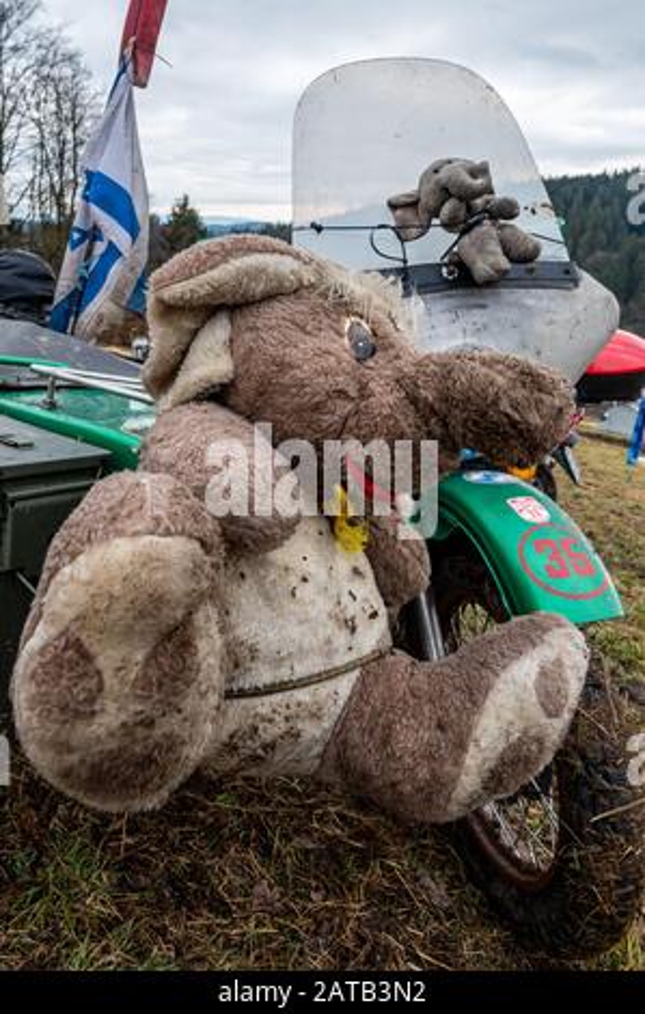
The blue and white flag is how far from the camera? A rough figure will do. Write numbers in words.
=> three hundred sixteen centimetres
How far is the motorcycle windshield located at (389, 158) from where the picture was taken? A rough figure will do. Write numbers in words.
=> two hundred twelve centimetres
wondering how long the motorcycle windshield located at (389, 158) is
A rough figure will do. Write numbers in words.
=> sixty-nine centimetres
